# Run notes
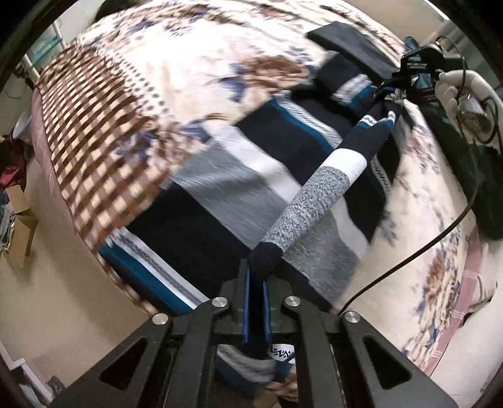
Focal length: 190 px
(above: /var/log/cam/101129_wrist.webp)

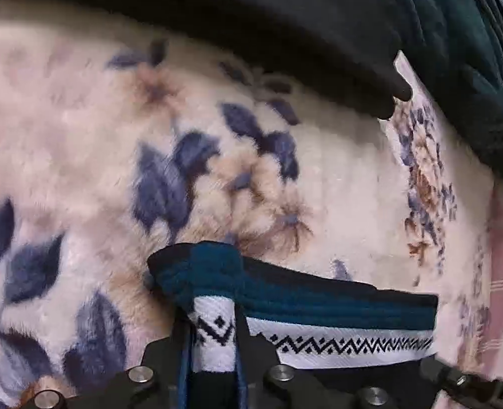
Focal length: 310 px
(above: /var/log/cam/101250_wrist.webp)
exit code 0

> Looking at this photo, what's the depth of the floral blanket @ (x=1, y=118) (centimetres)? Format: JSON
{"value_cm": 8.5}
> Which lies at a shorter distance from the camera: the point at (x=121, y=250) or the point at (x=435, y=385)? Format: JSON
{"value": "point at (x=121, y=250)"}
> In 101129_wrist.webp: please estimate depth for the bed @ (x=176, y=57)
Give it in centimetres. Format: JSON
{"value_cm": 25.2}
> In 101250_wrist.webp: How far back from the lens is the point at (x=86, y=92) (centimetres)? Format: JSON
{"value_cm": 10.9}
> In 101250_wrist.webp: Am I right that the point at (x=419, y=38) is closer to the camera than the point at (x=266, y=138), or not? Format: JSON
{"value": false}
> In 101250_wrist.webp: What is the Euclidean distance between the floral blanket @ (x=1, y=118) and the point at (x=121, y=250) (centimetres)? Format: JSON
{"value_cm": 7.4}
